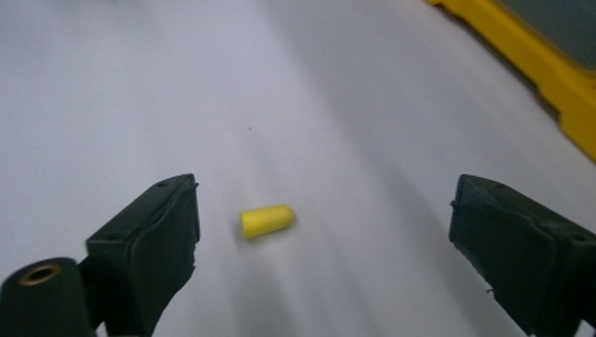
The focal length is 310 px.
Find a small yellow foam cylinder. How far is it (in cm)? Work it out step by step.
Location: (263, 221)
Opposite edges: (243, 225), (294, 215)
Apparent span = √((294 - 243)² + (225 - 215)²) = 52 px
Physical span ≈ 2.4 cm
Distance = focal length · physical span / apparent span = 310 · 2.4 / 52 = 14.3 cm
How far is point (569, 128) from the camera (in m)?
0.185
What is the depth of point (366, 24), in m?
0.234
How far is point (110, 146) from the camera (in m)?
0.161
